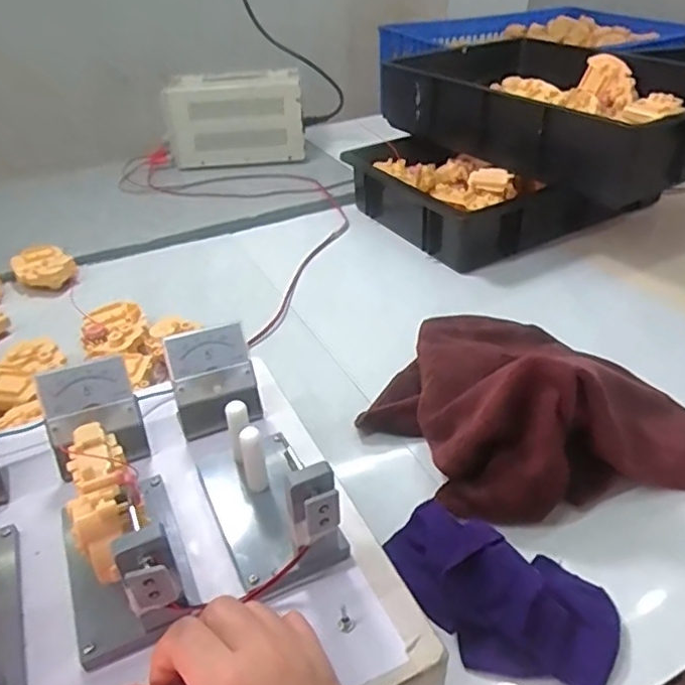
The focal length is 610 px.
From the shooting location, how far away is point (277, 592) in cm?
36.9

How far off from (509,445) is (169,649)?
0.942ft

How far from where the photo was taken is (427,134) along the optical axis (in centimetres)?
95.9

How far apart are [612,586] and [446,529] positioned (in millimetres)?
132

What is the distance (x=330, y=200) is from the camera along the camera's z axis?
98.5cm

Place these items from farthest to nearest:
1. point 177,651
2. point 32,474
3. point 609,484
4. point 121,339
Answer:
1. point 121,339
2. point 609,484
3. point 32,474
4. point 177,651

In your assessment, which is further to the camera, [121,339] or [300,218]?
[300,218]

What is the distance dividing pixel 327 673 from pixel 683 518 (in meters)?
0.33

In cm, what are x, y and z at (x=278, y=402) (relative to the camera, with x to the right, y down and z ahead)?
(-5.4, 5.1, 51.1)

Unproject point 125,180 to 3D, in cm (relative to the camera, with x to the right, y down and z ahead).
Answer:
(-37.8, -28.1, 105.3)

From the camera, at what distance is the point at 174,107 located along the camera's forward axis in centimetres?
102.3

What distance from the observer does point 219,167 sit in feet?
3.60

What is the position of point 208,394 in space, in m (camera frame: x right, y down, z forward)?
(-0.105, 0.040, 0.471)

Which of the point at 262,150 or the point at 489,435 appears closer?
the point at 489,435

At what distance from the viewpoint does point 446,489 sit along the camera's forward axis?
49.4cm

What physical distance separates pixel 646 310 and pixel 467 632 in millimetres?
468

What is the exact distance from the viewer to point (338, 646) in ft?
1.13

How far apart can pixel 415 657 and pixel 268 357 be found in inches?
15.43

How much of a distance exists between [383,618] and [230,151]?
3.036ft

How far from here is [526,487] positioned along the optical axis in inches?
18.22

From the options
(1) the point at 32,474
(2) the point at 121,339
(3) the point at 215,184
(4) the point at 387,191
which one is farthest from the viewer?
(3) the point at 215,184

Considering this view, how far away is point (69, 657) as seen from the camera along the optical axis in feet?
1.12

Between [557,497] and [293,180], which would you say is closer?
[557,497]
